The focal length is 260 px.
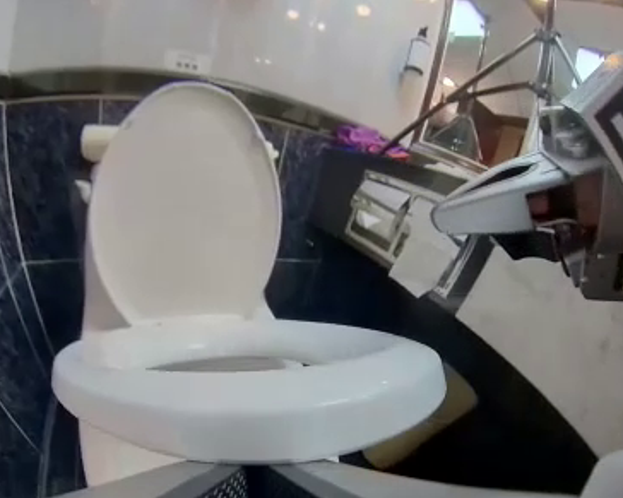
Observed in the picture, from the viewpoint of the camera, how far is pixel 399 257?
55.8 cm

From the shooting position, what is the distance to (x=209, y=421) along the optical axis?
0.069 meters

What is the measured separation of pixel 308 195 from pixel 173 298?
20.91 inches

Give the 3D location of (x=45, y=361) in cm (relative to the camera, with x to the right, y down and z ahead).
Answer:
(-78.7, 29.4, 46.3)

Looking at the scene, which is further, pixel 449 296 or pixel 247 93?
pixel 247 93

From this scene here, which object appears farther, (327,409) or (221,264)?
(221,264)

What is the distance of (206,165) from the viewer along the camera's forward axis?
0.446 meters

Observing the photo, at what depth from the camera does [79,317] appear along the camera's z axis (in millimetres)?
555

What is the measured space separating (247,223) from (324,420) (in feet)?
1.504

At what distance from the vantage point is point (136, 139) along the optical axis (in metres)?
0.367

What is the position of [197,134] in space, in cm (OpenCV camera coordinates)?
(-18.8, -21.2, 43.0)

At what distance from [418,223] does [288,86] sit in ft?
1.553

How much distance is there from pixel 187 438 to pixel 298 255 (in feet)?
2.740

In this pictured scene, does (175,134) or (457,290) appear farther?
(457,290)

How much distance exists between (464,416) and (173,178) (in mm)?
979

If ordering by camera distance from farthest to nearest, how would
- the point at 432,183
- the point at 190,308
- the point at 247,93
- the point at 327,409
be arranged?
1. the point at 247,93
2. the point at 432,183
3. the point at 190,308
4. the point at 327,409

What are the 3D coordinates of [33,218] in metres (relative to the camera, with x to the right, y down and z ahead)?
(-0.653, -0.127, 0.421)

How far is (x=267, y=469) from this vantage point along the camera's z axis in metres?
0.071

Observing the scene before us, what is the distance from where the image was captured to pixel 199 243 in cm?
45.6

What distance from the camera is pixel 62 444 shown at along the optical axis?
375 mm

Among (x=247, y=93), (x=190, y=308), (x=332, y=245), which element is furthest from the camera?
(x=332, y=245)

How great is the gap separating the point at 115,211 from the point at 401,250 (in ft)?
1.799

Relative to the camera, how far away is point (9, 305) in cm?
33.2
